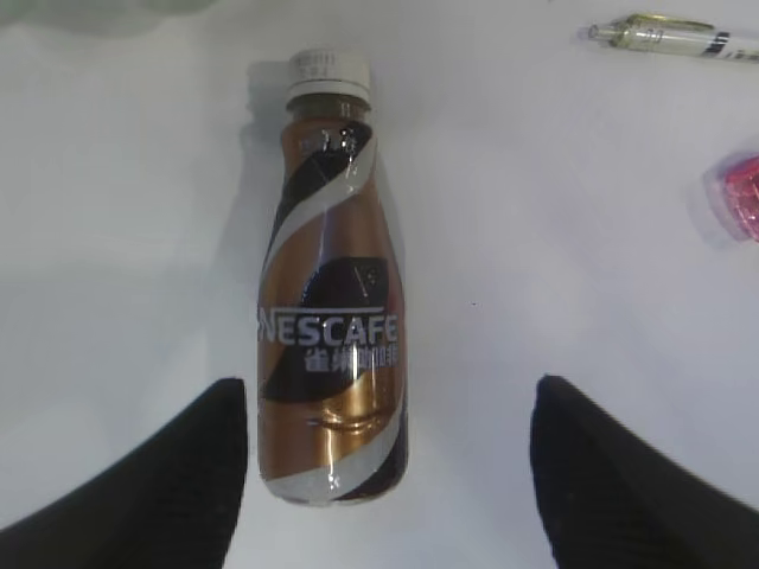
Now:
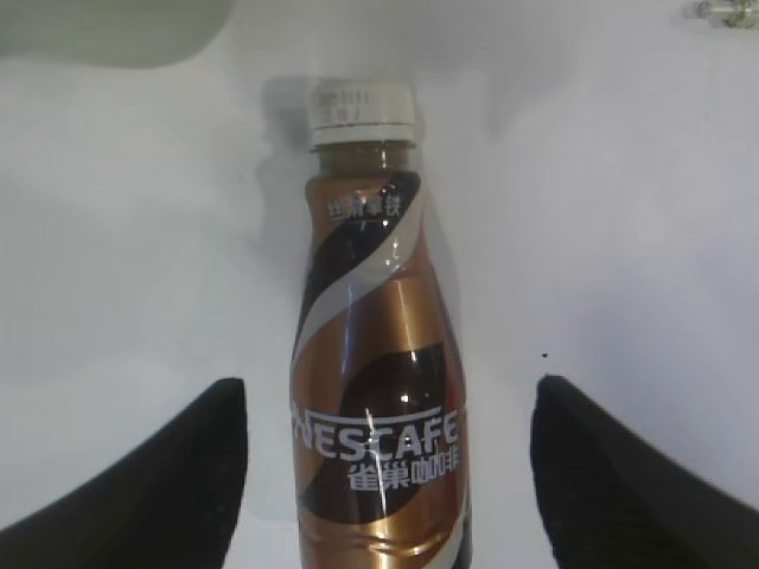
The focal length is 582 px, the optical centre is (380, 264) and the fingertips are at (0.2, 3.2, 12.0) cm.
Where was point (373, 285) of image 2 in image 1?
[334, 202]
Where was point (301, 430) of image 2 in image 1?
[266, 330]
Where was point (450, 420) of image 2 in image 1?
[390, 321]
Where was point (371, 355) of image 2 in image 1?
[329, 257]
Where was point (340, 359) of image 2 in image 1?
[304, 260]
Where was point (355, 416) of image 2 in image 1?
[313, 306]
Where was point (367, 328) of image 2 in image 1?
[327, 236]
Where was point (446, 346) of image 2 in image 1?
[390, 265]
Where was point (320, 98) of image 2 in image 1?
[296, 62]
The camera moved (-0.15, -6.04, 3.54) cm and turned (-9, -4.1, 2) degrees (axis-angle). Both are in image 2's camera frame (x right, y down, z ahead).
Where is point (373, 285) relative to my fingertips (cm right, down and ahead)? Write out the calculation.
Match in image 1: (334, 202)
Lens distortion: small
With the camera's turn undone = (334, 202) rotated by (9, 4.1, -2) degrees = (371, 108)
Shift in y = 108 - 285 = -177 px
Pixels from centre = 108 - 264 = -156 px
Depth = (focal length * move down - pixels from centre * move ahead) / shift = (582 * (-6.04) - (-156) * 3.54) / (-177) = (-3515.28 - (-552.24)) / (-177) = -2963.04 / (-177) = 16.7 cm
Right of the camera = (x - centre x) * depth / focal length = (373 - 380) * 16.7 / 582 = -0.2 cm
Down from the camera = (y - centre y) * depth / focal length = (285 - 264) * 16.7 / 582 = 0.6 cm
From the fingertips = (right, down, depth) - fingertips = (-0.2, 0.6, 16.7) - (0.2, 3.2, 12.0) = (-0.4, -2.6, 4.7) cm
Would the fingertips close on that exact spot? no
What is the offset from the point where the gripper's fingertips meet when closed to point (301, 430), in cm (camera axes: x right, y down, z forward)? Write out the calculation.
Match in image 1: (266, 330)
Lens distortion: small
With the camera's turn undone = (266, 330) rotated by (9, 4.1, -2) degrees = (310, 241)
Shift in y = 241 - 430 = -189 px
Pixels from centre = 241 - 264 = -23 px
Depth = (focal length * move down - pixels from centre * move ahead) / shift = (582 * (-6.04) - (-23) * 3.54) / (-189) = (-3515.28 - (-81.42)) / (-189) = -3433.86 / (-189) = 18.2 cm
Right of the camera = (x - centre x) * depth / focal length = (301 - 380) * 18.2 / 582 = -2.5 cm
Down from the camera = (y - centre y) * depth / focal length = (430 - 264) * 18.2 / 582 = 5.2 cm
From the fingertips = (right, down, depth) - fingertips = (-2.5, 5.2, 18.2) - (0.2, 3.2, 12.0) = (-2.7, 2.0, 6.2) cm
Would the fingertips close on that exact spot? no
